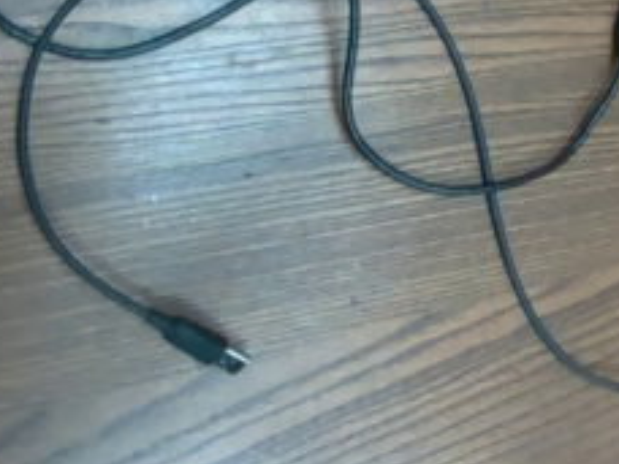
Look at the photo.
measured distance the surface at <183, 389> to the surface at <223, 50> (centimeters) ... 15.2
the surface at <221, 264> ↔ the surface at <169, 207> distance (centimeters) ... 3.4
real distance the surface at <90, 172> to the surface at <256, 405> (centimeters) ... 12.9
the surface at <90, 172> depth estimate (centimeters) ... 38.7
the surface at <533, 354> camera distance (centimeters) ... 44.6
